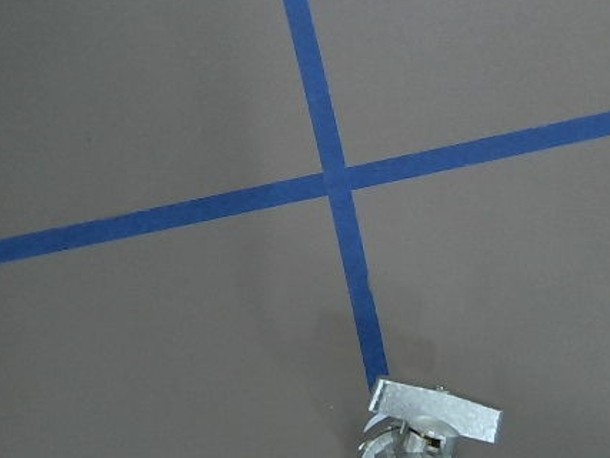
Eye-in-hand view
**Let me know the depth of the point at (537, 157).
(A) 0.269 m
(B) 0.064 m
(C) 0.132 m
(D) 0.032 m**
A

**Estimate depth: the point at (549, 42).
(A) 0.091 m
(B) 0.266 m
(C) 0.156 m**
B

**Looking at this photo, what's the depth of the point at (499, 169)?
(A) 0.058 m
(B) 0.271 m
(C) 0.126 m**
B

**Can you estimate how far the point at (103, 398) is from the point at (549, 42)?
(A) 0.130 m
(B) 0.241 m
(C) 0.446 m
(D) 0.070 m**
B

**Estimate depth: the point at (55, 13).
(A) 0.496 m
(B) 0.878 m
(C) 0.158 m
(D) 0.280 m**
D

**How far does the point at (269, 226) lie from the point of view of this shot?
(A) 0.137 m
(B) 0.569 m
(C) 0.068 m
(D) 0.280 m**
D

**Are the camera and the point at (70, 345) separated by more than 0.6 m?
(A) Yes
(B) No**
B

